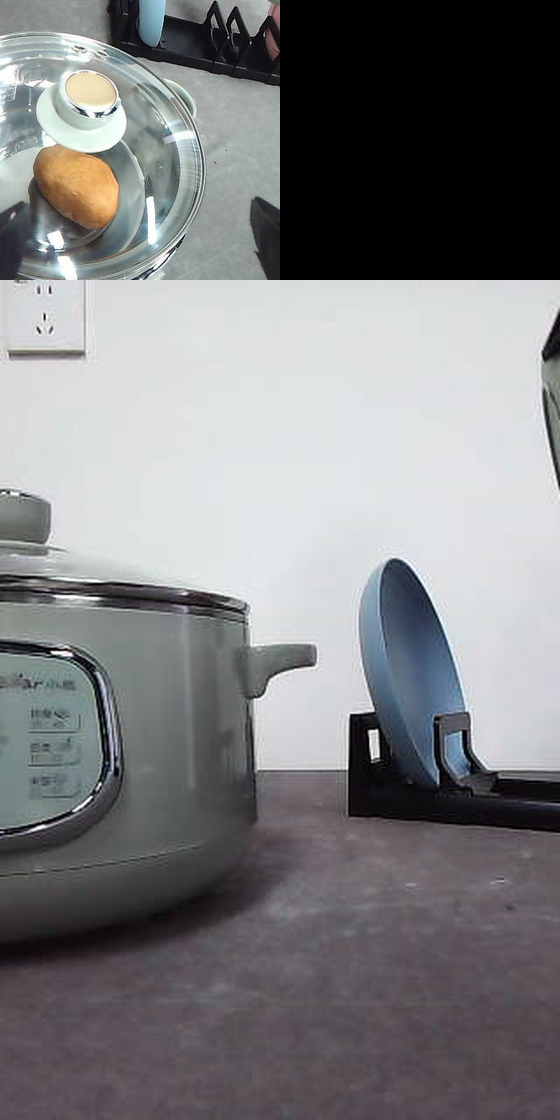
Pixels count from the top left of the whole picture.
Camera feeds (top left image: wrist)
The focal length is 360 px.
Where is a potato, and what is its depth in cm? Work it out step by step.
Position in the image: (77, 186)
Opposite edges: (35, 161), (117, 208)
Apparent size = sqrt((117 - 35)^2 + (208 - 161)^2) = 95 px
Actual size ≈ 8.9 cm
Depth = focal length * actual size / apparent size = 360 * 8.9 / 95 = 33.7 cm
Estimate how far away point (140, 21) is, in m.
0.571
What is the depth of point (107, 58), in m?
0.380
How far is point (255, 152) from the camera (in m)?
0.583
